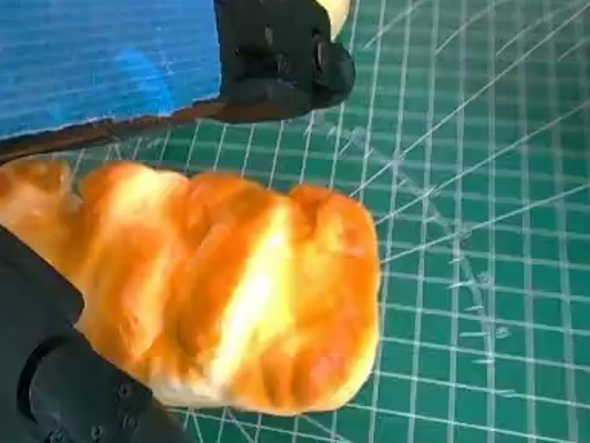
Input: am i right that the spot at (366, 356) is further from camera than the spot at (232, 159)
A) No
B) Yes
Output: A) No
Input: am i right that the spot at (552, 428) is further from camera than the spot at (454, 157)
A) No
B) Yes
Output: A) No
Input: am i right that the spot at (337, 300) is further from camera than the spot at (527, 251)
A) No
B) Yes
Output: A) No
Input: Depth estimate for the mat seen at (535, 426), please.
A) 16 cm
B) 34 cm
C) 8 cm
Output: A) 16 cm
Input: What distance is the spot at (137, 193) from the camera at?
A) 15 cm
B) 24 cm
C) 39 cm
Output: A) 15 cm
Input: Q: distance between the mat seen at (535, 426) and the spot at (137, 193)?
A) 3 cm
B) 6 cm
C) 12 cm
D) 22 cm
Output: C) 12 cm
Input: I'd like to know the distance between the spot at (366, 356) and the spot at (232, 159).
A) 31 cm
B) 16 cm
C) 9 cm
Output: C) 9 cm
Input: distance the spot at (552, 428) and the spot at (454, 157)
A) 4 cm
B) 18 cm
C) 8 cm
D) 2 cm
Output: C) 8 cm
